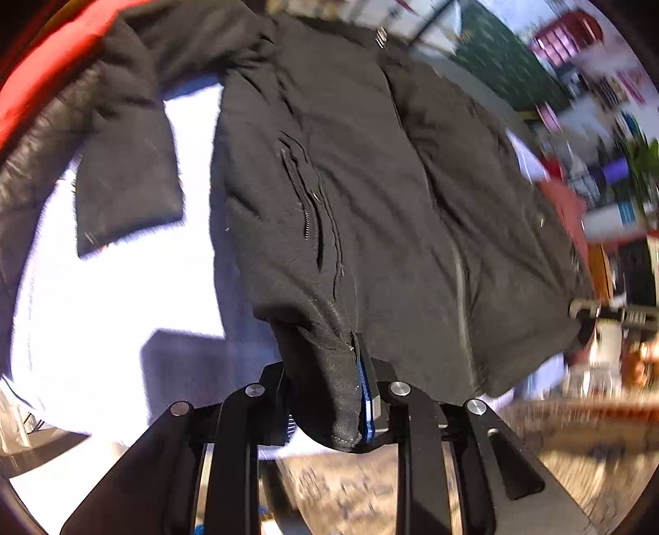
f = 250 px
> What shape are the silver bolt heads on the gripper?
round
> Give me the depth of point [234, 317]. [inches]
8.1
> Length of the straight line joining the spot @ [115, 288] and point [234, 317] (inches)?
4.8
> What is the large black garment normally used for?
keeping the body warm
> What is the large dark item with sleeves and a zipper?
a jacket
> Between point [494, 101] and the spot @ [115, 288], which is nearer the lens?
spot @ [115, 288]
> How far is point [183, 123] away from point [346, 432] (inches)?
12.1
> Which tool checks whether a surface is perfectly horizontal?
a spirit level
